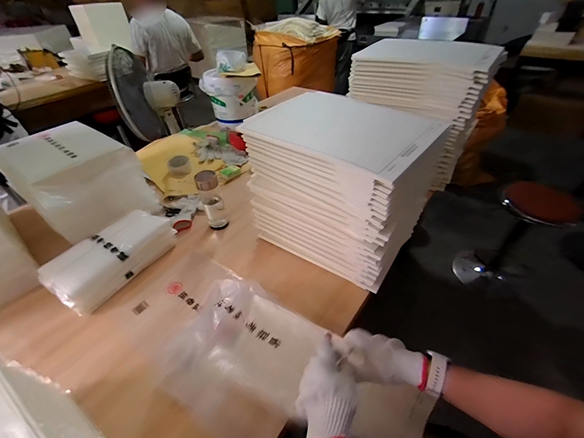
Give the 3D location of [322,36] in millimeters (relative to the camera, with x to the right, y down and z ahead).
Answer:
(229, -1372, 2072)

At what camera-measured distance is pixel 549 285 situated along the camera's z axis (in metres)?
1.383

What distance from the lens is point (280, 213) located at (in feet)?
2.359

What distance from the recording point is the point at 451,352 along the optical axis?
1446 mm

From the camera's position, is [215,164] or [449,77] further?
[215,164]

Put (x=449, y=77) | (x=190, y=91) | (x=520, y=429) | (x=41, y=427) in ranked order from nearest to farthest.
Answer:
(x=41, y=427), (x=520, y=429), (x=449, y=77), (x=190, y=91)

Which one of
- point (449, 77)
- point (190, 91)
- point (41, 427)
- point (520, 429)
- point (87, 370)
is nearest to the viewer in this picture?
point (41, 427)

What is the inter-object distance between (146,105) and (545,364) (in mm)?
2256

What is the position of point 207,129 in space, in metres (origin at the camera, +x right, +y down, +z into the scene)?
(-0.440, -0.466, 1.429)

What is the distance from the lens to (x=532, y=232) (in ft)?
4.589

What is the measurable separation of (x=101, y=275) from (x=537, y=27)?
290.4 centimetres

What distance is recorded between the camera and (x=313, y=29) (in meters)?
2.102

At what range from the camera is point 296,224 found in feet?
2.309

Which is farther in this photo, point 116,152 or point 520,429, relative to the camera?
point 116,152

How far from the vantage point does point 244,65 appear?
1314 mm

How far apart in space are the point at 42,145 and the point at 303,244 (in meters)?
0.885

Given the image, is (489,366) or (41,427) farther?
(489,366)

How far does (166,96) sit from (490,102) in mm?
1966

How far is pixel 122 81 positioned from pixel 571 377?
2403mm

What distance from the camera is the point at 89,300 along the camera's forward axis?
2.198 ft

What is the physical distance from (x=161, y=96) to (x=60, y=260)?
0.942 metres

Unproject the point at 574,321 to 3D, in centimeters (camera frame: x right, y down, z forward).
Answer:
(133.0, 48.4, 129.7)

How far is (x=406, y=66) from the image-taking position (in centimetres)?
75.7
